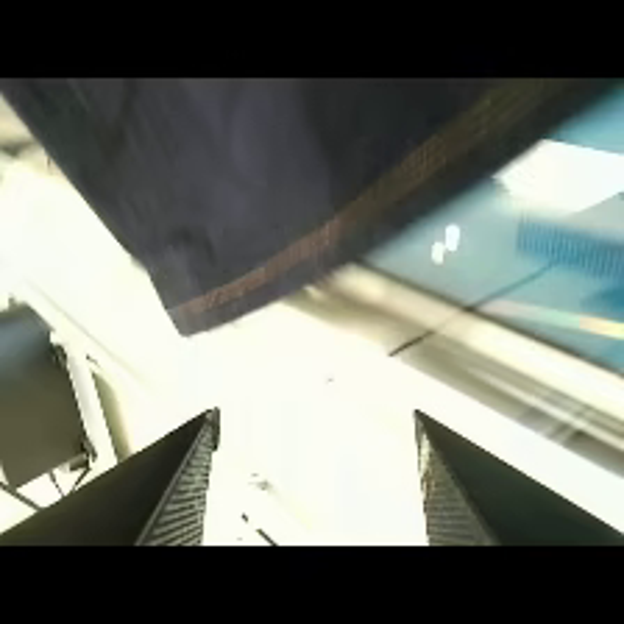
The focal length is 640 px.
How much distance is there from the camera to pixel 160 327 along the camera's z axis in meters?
0.337

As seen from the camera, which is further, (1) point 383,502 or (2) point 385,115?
(1) point 383,502

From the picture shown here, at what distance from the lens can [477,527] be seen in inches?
4.99

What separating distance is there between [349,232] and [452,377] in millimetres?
54

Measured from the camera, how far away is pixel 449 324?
18.1 cm

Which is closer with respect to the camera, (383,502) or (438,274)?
(438,274)

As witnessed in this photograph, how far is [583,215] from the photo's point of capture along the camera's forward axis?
13.9cm

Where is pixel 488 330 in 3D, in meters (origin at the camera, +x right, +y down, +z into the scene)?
(0.058, -0.004, 0.171)

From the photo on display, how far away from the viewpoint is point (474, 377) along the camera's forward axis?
0.183 meters

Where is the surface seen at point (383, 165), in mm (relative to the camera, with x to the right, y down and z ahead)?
(31, -50, 175)

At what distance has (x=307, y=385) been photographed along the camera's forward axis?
0.249m

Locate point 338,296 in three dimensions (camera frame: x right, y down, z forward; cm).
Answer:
(2.2, -1.7, 21.3)

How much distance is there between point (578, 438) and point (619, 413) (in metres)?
0.015

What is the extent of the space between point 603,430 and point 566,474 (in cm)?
2.0

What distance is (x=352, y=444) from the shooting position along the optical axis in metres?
0.242

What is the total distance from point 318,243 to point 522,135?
3.10 inches

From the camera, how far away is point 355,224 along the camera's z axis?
0.193 m

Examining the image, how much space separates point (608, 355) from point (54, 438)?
46.6 cm

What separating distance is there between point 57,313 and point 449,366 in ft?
1.166

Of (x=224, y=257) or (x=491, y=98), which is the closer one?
(x=491, y=98)

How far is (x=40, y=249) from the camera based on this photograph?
1.463 feet
